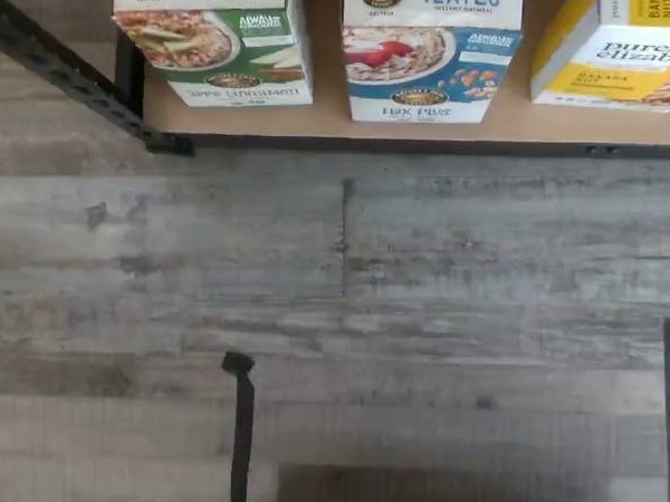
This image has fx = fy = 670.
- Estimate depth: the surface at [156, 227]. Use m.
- 0.760 m
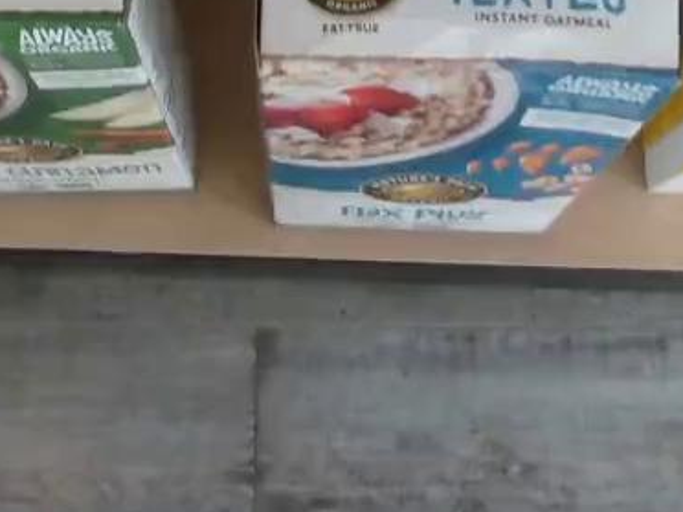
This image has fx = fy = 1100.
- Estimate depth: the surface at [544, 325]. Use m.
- 0.598 m
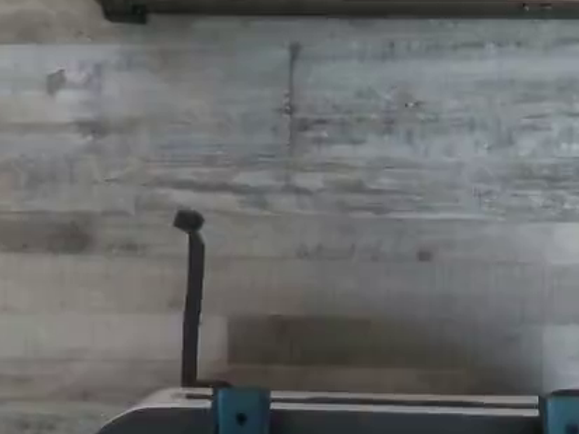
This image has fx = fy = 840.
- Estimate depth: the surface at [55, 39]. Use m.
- 1.002 m
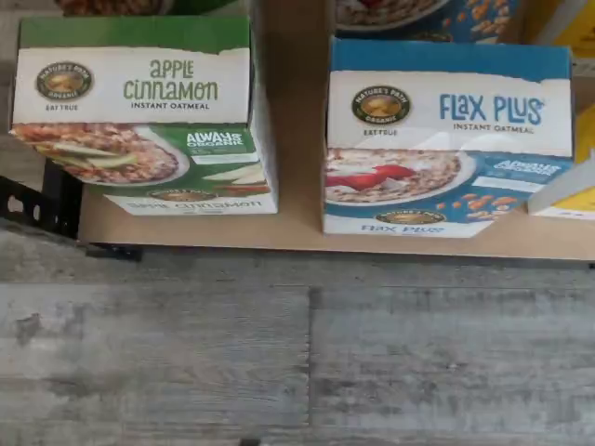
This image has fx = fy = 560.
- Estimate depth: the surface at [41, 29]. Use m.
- 0.295 m
